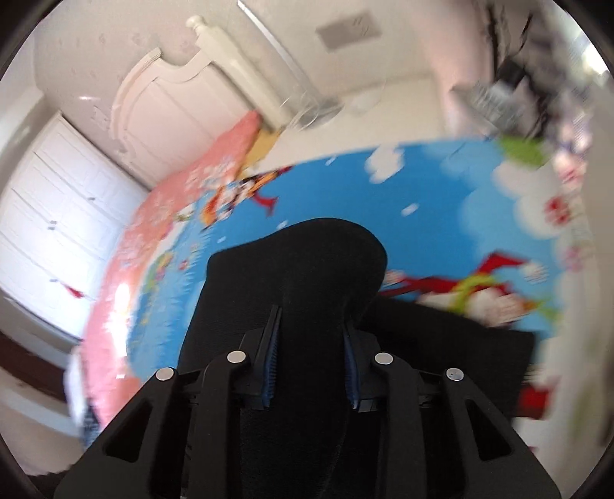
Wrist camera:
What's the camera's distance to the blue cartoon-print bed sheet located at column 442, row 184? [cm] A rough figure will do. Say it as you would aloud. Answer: Twenty-seven centimetres
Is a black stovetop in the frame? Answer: No
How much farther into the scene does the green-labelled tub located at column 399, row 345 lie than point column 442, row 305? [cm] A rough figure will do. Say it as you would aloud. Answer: No green-labelled tub visible
